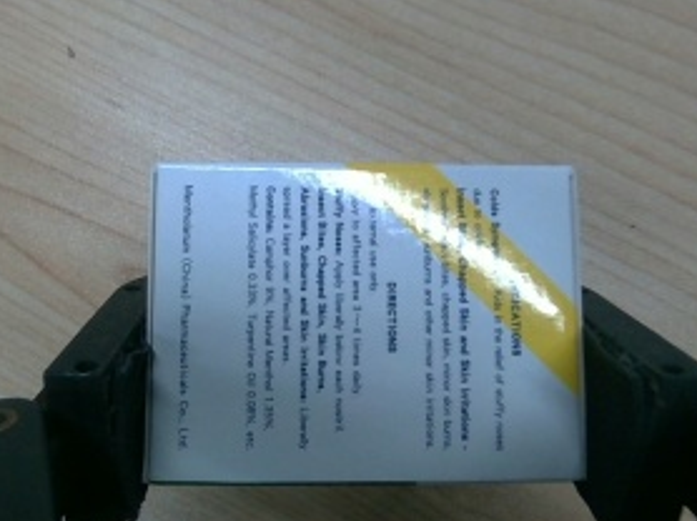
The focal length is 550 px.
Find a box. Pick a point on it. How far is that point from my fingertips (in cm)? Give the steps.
Where the fingertips would meet: at (343, 304), depth ≈ 11.2 cm
Box: at (364, 291), depth ≈ 6.8 cm
Ahead = object depth - fingertip depth = 6.8 - 11.2 = -4.4 cm
Right of the fingertips ≈ -0.1 cm
Down from the fingertips ≈ -0.4 cm
Distance = sqrt(ahead^2 + right^2 + down^2) = sqrt((-4.4)^2 + (-0.1)^2 + (-0.4)^2) = 4.4 cm
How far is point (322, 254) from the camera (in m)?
0.068
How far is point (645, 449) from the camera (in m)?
0.064
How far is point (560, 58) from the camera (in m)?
0.132
